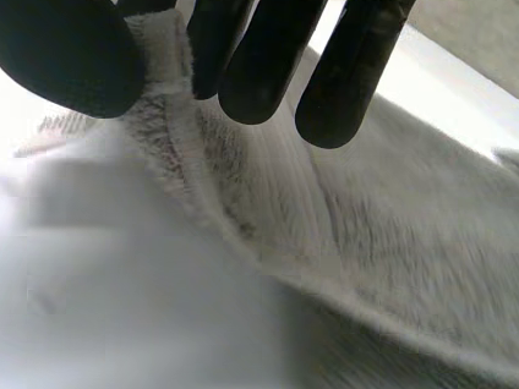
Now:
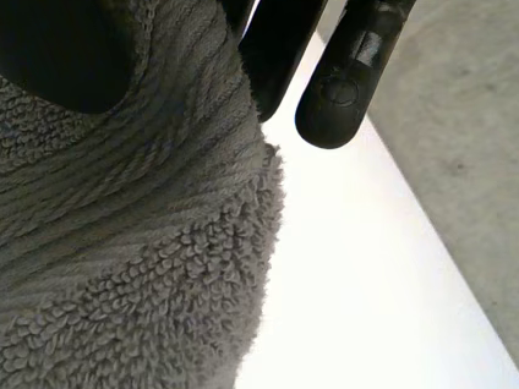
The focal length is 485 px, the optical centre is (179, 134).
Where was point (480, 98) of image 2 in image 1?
out of view
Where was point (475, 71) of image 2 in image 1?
out of view
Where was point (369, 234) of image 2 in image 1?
out of view
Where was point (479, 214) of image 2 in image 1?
out of view
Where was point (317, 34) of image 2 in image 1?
out of view
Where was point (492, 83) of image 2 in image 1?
out of view
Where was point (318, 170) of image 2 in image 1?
out of view
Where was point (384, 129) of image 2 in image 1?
out of view
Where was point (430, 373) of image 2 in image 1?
out of view
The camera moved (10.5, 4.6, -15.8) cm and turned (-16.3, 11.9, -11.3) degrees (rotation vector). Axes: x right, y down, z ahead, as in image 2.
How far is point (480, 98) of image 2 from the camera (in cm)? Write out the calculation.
Same point in image 1: out of view, so can't triangulate
Depth by eye ≈ 67.0 cm
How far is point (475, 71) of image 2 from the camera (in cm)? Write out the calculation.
Same point in image 1: out of view, so can't triangulate
Depth by eye ≈ 67.2 cm
